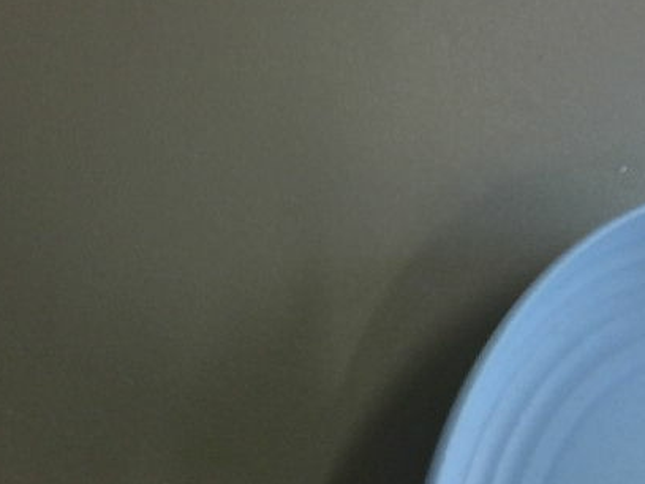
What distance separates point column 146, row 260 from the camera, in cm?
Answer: 17.6 centimeters
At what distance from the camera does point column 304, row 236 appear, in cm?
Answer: 18.8 centimeters
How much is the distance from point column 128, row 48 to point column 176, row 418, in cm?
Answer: 8.9 centimeters
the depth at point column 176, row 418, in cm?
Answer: 17.1 centimeters
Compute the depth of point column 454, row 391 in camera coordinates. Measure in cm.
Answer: 19.3 centimeters
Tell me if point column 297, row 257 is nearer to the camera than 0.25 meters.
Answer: Yes
